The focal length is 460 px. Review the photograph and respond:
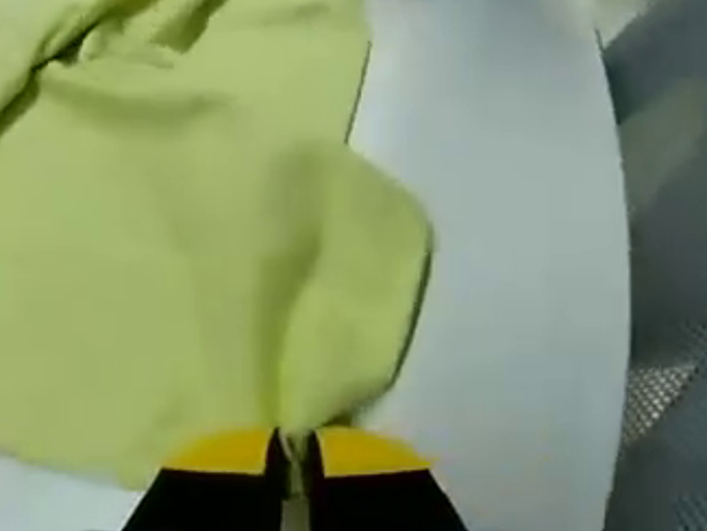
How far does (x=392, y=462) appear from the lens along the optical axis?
9.3 cm

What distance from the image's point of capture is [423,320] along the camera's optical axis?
0.15 metres

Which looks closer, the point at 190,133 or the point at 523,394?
the point at 523,394

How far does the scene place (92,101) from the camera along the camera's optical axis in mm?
171

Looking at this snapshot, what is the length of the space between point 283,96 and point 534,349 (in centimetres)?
13.8

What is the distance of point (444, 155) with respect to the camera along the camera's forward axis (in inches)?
6.95

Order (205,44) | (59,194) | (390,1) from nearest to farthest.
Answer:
(59,194), (205,44), (390,1)

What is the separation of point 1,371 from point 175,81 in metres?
0.14

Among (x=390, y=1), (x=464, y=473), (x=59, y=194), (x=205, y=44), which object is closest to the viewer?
(x=464, y=473)

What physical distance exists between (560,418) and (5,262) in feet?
0.66

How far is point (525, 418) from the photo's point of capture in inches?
5.29

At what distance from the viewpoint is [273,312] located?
14.0 centimetres

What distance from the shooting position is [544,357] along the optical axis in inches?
5.64

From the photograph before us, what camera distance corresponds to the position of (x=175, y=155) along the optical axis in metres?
0.17

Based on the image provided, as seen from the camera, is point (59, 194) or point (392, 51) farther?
point (392, 51)

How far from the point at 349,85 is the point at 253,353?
0.12m

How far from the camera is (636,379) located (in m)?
0.14

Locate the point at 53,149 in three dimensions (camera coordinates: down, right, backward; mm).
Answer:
(-47, -127, -162)

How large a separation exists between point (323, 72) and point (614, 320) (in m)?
0.16

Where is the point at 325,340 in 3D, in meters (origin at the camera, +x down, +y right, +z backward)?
(0.023, -0.008, -0.138)

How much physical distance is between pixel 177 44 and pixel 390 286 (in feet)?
0.50

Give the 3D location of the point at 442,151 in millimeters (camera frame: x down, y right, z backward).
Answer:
(-44, 36, -177)

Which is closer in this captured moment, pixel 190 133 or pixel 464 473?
pixel 464 473
